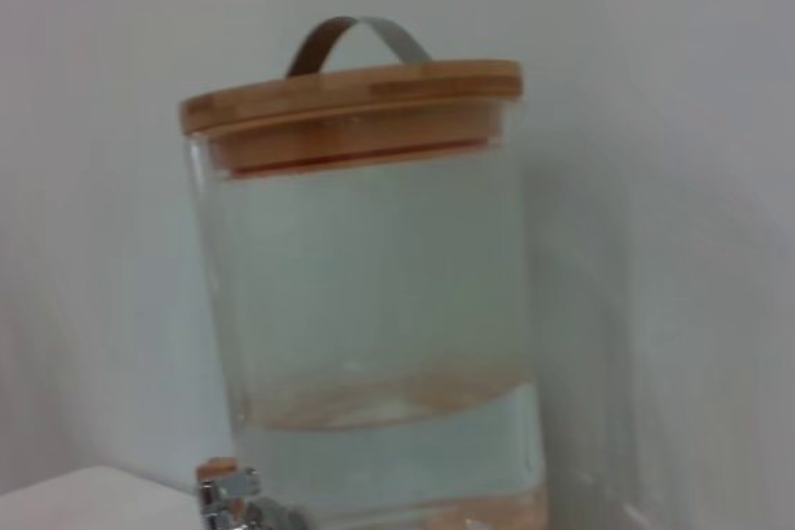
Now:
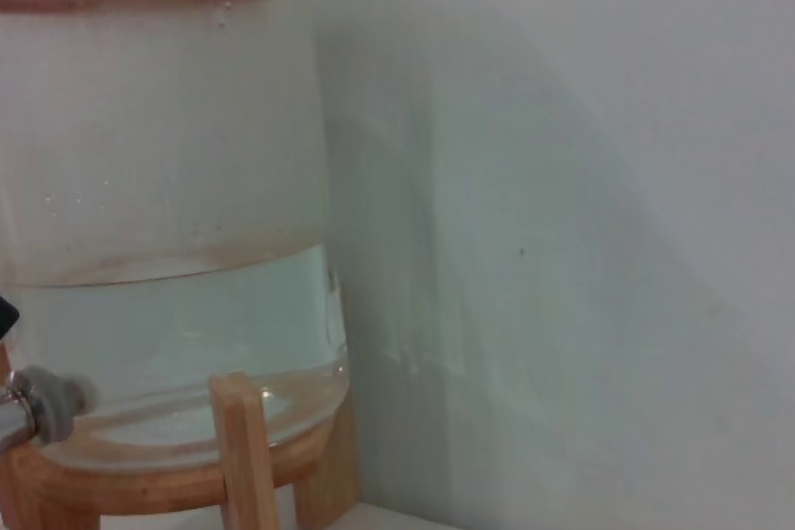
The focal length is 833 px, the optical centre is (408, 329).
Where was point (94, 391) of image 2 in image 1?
[314, 521]
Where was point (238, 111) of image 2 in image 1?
[449, 261]
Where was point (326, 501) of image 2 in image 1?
out of view
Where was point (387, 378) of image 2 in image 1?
[579, 498]
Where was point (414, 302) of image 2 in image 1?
[608, 424]
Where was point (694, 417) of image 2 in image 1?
out of view
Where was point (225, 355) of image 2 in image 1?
[434, 489]
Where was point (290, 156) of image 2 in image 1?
[495, 298]
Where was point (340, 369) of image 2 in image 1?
[539, 495]
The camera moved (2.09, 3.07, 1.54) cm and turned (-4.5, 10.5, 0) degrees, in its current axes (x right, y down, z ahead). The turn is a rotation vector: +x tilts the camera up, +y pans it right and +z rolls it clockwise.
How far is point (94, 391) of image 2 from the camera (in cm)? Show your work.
In image 1: (314, 521)
Lens distortion: small
With the camera's turn undone = (314, 521) rotated by (4.5, -10.5, 0) degrees = (157, 459)
Disparity in y = 459 - 391 = 68 px
Pixels from centre = 459 - 329 = 130 px
Depth = (focal length * move down - pixels from centre * move ahead) / disparity = (833 * 3.07 - 130 * 1.54) / 68 = (2557.31 - 200.2) / 68 = 2357.11 / 68 = 34.7 cm
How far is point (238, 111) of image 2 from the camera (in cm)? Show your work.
In image 1: (449, 261)
Lens distortion: small
With the camera's turn undone = (449, 261) rotated by (4.5, -10.5, 0) degrees = (295, 194)
Disparity in y = 194 - 111 = 83 px
Pixels from centre = 194 - 329 = -135 px
Depth = (focal length * move down - pixels from centre * move ahead) / disparity = (833 * 3.07 - (-135) * 1.54) / 83 = (2557.31 - (-207.9)) / 83 = 2765.21 / 83 = 33.3 cm
